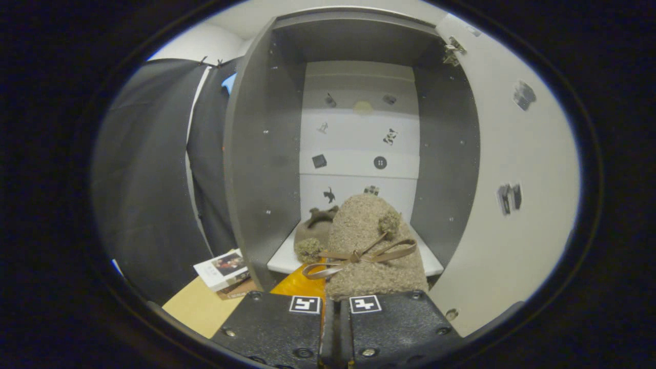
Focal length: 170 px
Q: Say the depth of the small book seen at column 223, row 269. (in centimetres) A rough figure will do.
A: 43 cm
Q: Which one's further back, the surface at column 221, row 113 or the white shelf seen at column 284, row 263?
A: the surface at column 221, row 113
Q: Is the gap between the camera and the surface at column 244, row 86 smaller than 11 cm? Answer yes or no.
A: no
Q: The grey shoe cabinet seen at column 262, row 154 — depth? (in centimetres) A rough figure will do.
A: 27 cm
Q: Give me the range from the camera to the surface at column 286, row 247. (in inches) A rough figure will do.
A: 13 in
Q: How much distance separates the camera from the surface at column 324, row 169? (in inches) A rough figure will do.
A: 18 in
